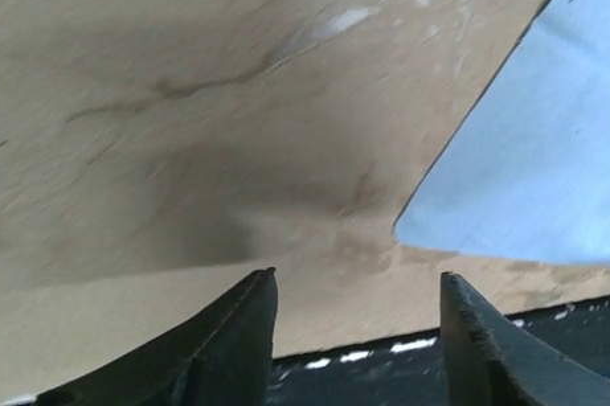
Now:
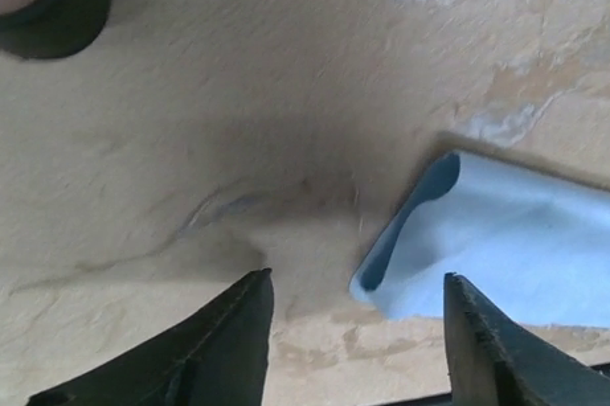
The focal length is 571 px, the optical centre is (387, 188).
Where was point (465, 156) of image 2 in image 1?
moved
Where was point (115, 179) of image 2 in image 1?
out of view
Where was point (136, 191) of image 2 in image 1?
out of view
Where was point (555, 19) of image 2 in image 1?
out of view
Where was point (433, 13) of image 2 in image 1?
out of view
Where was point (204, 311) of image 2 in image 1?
on the gripper
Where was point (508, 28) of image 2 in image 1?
out of view
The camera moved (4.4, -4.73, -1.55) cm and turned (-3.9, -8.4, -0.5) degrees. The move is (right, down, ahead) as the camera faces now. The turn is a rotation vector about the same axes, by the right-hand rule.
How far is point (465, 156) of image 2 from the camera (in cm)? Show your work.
In image 1: it moved, so can't triangulate
Estimated depth ~ 13.1 cm
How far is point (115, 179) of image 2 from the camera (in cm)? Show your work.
In image 1: out of view, so can't triangulate
Estimated depth ~ 11.8 cm
